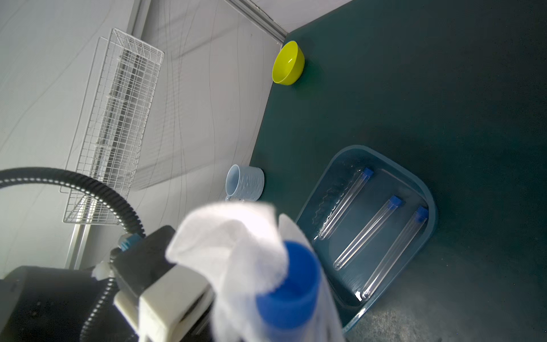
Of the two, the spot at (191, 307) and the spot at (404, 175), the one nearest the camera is the spot at (191, 307).
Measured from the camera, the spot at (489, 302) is 20.4 cm away.
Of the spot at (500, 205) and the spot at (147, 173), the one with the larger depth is the spot at (147, 173).
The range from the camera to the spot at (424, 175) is 27.7 cm.
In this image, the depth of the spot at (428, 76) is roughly 30.1 cm.
